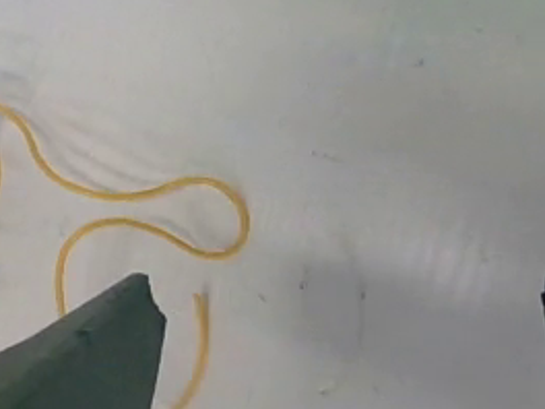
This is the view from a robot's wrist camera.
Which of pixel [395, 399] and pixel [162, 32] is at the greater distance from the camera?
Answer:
Pixel [162, 32]
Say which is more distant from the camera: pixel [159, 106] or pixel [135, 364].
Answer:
Pixel [159, 106]
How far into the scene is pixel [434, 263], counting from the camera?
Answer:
Roughly 212 mm
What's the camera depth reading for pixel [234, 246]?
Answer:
Roughly 231 mm
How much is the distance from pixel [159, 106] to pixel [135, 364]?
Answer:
Roughly 121 mm
